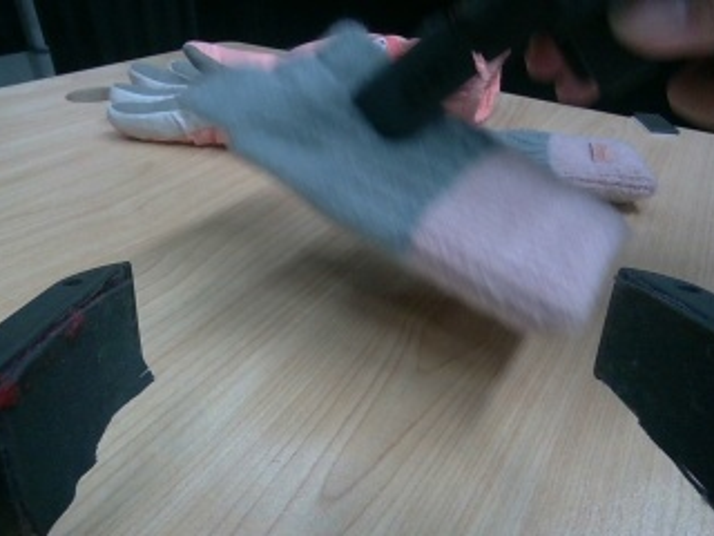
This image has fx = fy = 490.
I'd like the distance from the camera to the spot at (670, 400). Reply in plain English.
The camera is separated from the spot at (670, 400) by 79mm.
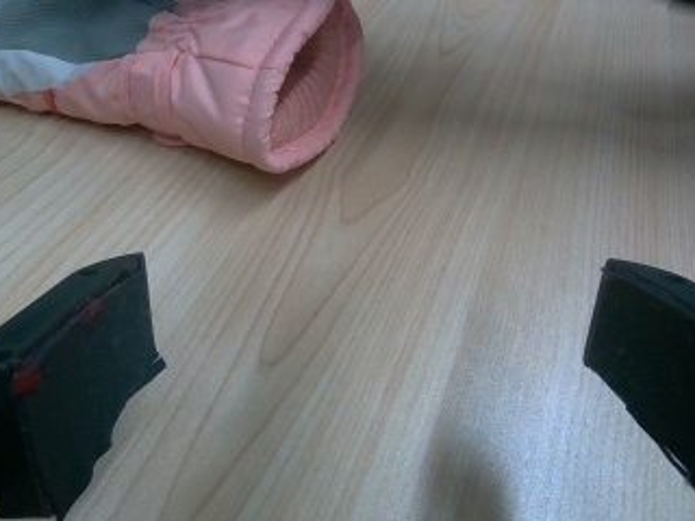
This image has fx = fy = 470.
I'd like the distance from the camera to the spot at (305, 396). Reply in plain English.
The camera is separated from the spot at (305, 396) by 123mm.
